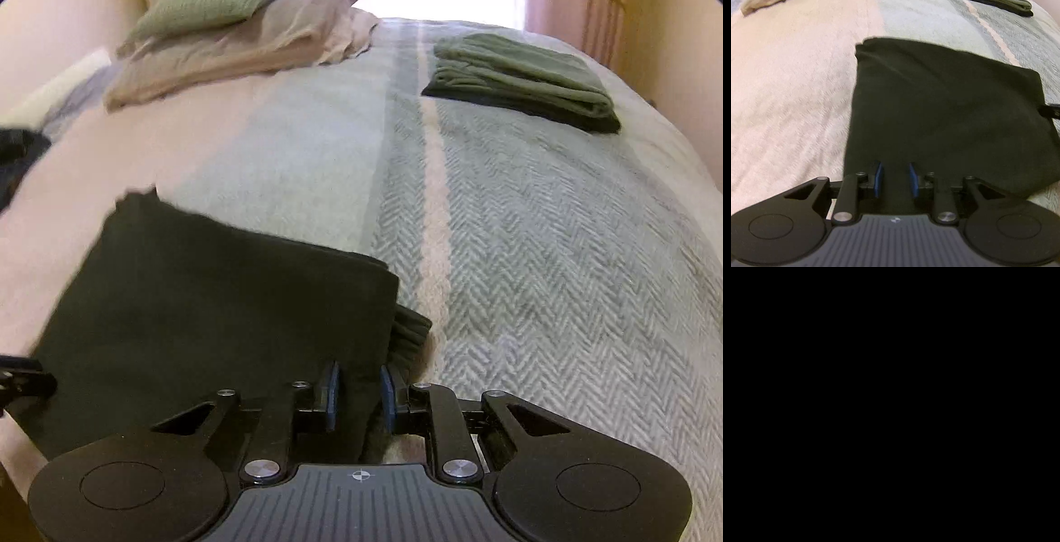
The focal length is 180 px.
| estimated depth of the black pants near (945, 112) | 0.19 meters |
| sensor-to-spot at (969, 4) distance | 0.41 meters |
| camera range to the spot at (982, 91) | 0.22 meters |
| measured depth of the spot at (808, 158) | 0.22 meters |
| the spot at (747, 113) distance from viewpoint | 0.25 meters |
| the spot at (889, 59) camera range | 0.24 meters |
